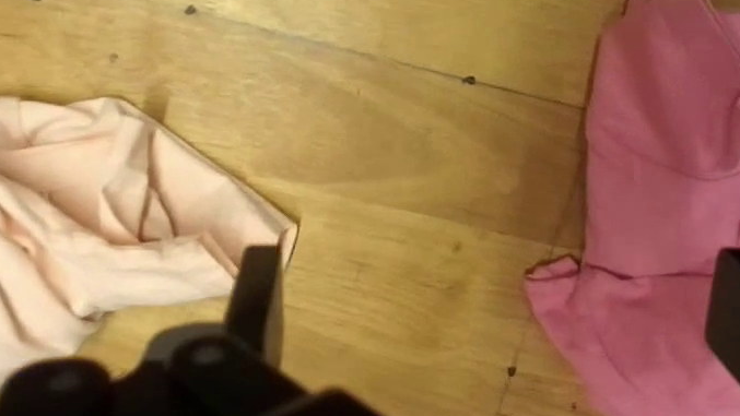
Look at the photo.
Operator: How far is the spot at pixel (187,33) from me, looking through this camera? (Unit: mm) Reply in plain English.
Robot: The estimated depth of the spot at pixel (187,33) from the camera is 399 mm.
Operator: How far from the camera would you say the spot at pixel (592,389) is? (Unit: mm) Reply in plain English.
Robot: Looking through the camera, the spot at pixel (592,389) is about 446 mm away.
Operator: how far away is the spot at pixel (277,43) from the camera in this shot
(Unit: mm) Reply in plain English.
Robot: In camera coordinates, the spot at pixel (277,43) has a depth of 400 mm.
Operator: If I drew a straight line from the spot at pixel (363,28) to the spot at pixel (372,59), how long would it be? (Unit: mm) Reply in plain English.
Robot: A straight line from the spot at pixel (363,28) to the spot at pixel (372,59) would be 16 mm long.
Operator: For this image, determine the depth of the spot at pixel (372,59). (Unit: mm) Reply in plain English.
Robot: The spot at pixel (372,59) sits 402 mm from the camera.
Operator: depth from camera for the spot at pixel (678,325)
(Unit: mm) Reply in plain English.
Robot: The spot at pixel (678,325) has a depth from the camera of 410 mm.
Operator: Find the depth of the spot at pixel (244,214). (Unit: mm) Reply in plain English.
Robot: The distance between the lens and the spot at pixel (244,214) is 411 mm.
